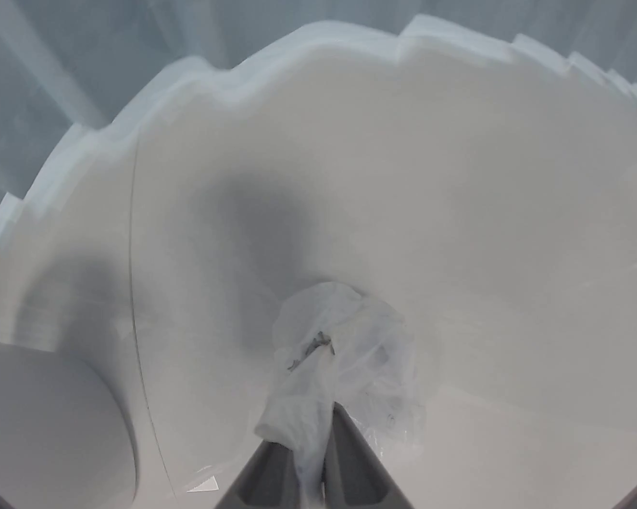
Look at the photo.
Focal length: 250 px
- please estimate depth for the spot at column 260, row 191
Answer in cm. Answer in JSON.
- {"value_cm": 22.0}
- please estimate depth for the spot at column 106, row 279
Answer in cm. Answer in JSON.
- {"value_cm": 20.0}
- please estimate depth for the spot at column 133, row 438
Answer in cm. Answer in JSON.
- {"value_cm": 14.9}
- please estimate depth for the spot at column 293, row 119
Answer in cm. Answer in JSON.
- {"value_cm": 24.8}
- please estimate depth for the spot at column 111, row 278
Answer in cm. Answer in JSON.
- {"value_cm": 20.1}
